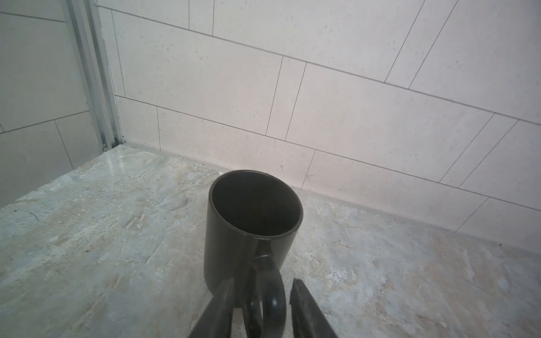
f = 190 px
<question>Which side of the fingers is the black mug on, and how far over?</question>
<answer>Left by 0.4 cm.</answer>
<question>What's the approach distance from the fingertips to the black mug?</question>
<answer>3.8 cm.</answer>
